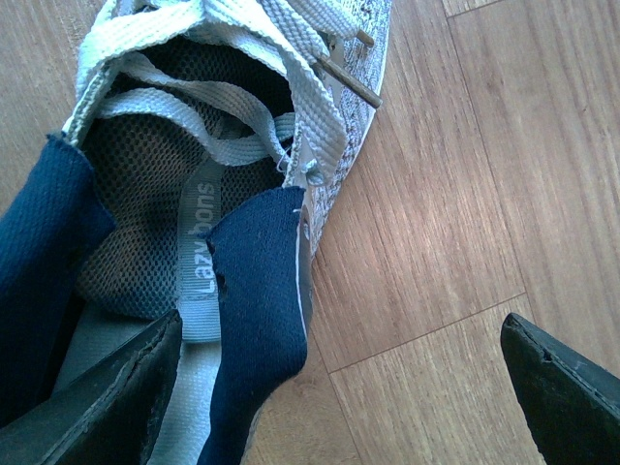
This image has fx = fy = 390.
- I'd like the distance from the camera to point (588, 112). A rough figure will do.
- 0.19 metres.
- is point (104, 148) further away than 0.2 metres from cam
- No.
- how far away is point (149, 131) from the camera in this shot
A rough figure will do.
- 0.09 metres.
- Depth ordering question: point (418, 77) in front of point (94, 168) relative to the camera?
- No.
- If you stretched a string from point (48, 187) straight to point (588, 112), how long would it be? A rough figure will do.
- 0.23 metres.
